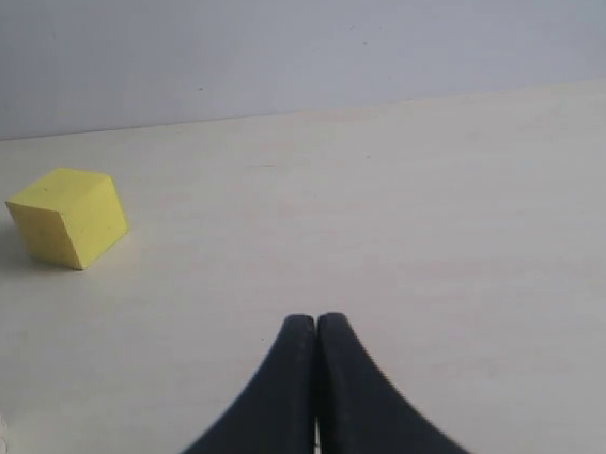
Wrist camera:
the point at x=355, y=343 observed depth (millimeters): 103
the point at x=184, y=139 vs the point at x=423, y=239 nearer camera: point at x=423, y=239
the point at x=184, y=139 / the point at x=355, y=343 distance (millimeters): 584
range to the point at x=290, y=20 (millimeters): 616
depth to the point at x=221, y=312 (millimeters): 395
